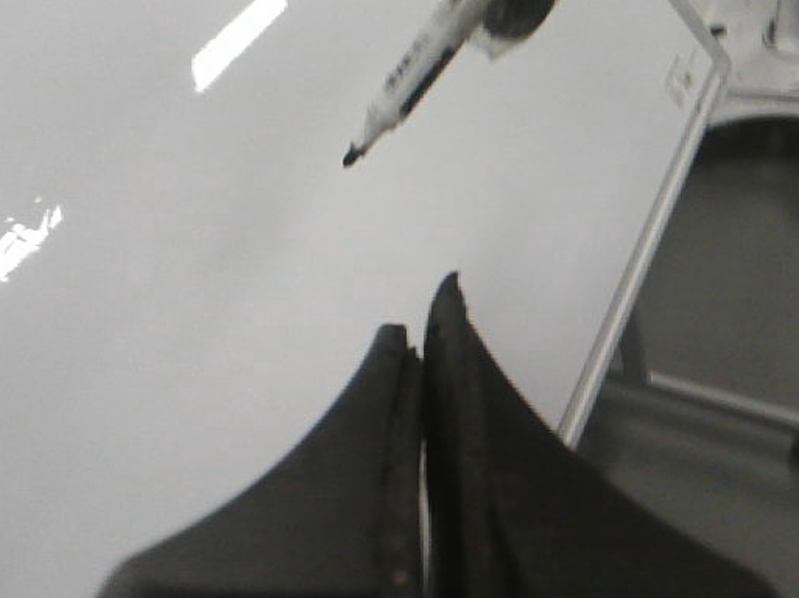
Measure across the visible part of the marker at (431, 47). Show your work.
True size: about 1.4 cm
Endpoints: (416, 36), (450, 60)
Size in pixels = sqrt((450 - 416)^2 + (60 - 36)^2) = 42 px
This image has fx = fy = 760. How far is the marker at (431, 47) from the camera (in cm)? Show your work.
Depth = focal length * true size / size in pixels = 760 * 1.4 / 42 = 25.3 cm
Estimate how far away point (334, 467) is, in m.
0.080
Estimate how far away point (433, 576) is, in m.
0.092
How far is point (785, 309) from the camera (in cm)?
150.1
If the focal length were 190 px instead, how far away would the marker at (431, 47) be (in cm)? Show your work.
Depth = focal length * true size / size in pixels = 190 * 1.4 / 42 = 6.3 cm
